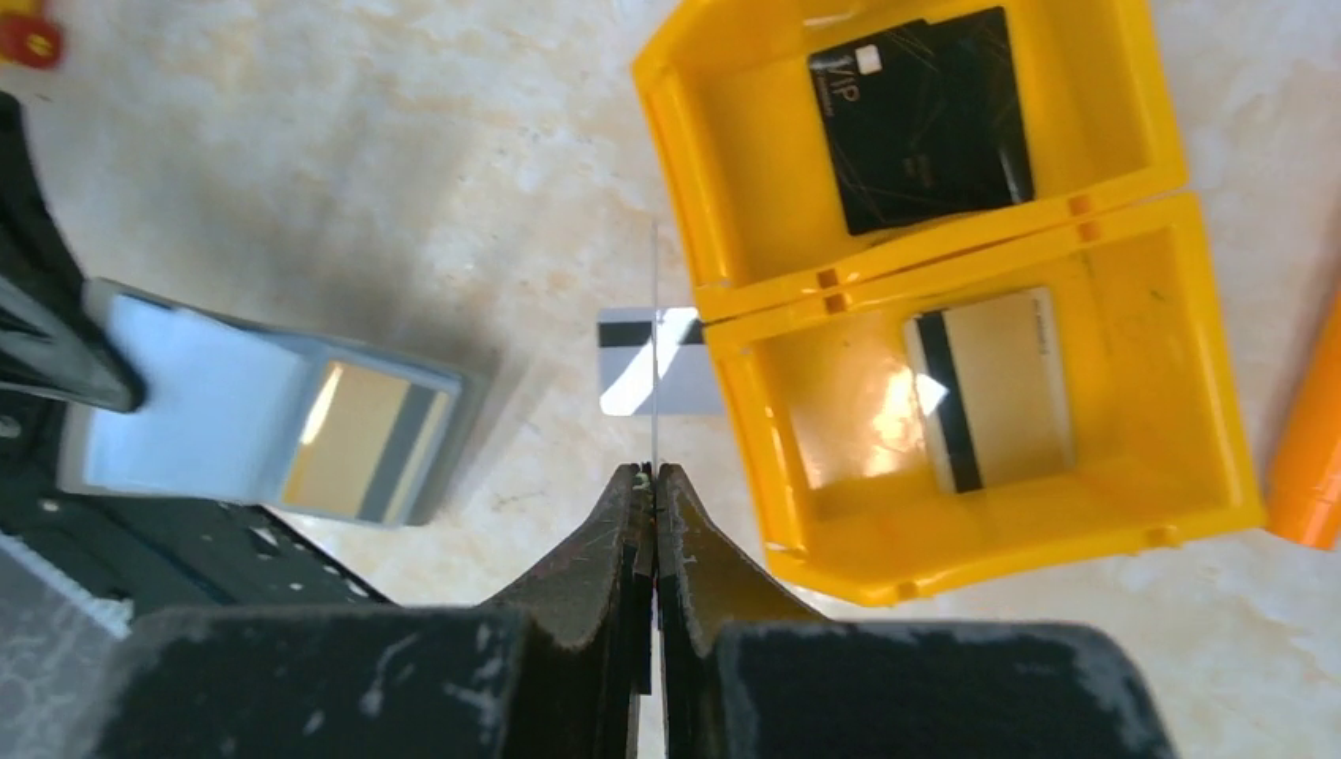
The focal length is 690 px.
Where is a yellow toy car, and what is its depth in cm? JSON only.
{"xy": [40, 54], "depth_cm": 38.2}
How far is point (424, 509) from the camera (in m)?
0.366
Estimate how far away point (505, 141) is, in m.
0.348
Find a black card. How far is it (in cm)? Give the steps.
Pixel: (914, 86)
Endpoints: (827, 140), (1018, 103)
Size in pixels = sqrt((1018 - 827)**2 + (140 - 103)**2) = 195 px
True size ~ 8.4 cm
Distance = focal length * true size / size in pixels = 690 * 8.4 / 195 = 29.7 cm
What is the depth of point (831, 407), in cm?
33.1
